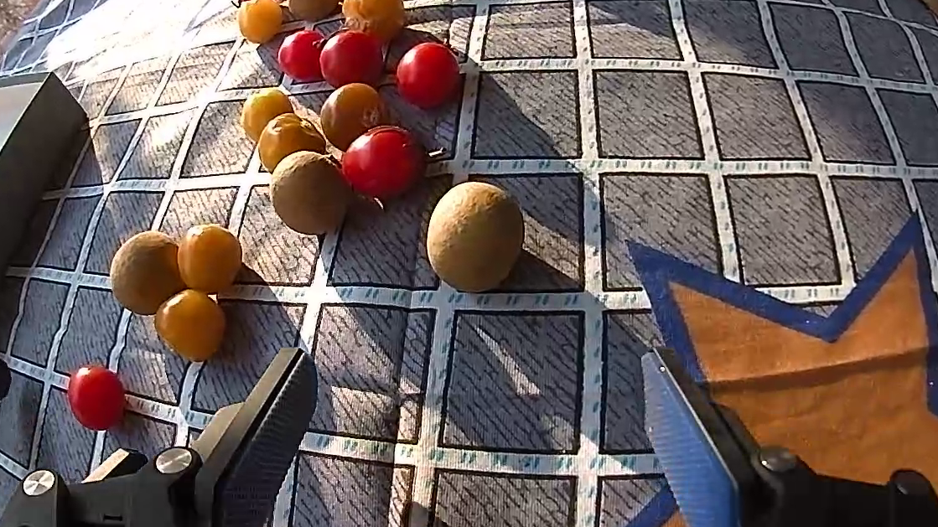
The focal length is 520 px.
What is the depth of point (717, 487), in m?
0.069
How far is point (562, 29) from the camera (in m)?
0.186
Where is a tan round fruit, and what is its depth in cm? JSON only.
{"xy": [475, 234], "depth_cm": 12.4}
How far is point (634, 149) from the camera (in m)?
0.154
